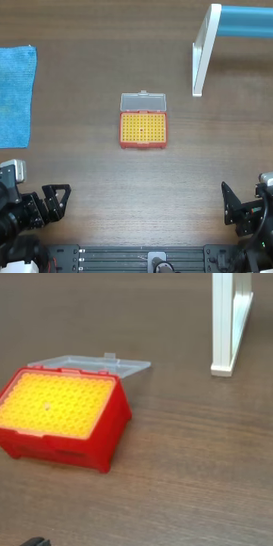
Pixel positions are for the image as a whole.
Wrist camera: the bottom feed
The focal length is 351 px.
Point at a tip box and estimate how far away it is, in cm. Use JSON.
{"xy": [59, 416], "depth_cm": 34.1}
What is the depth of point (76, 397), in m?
0.355
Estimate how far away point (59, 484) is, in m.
0.362
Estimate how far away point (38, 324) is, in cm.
54.1
